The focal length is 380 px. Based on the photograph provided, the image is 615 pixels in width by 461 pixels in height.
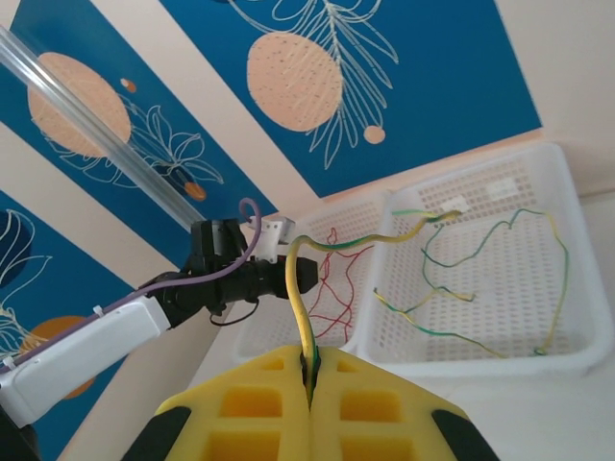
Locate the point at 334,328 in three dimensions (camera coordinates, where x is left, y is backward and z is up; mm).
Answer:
(-52, -676, -176)

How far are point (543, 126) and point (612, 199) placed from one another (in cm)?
14.3

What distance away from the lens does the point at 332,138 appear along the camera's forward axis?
67.0cm

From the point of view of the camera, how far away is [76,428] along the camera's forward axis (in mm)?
743

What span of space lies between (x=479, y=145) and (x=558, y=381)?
0.341m

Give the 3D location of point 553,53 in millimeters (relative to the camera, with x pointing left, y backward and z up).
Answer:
(-301, -454, 216)

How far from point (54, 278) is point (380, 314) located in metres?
0.666

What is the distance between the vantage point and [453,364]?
0.392 meters

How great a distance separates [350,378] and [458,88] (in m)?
0.546

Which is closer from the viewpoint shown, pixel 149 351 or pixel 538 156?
pixel 538 156

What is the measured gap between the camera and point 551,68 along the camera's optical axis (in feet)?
1.533

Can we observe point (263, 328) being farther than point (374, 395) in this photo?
Yes

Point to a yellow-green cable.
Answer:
(304, 317)

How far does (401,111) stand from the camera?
1.918 ft

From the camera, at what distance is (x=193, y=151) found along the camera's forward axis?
0.829 meters

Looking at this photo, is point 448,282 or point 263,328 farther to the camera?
point 263,328

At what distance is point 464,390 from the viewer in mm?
470

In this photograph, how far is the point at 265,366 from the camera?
7.9 centimetres
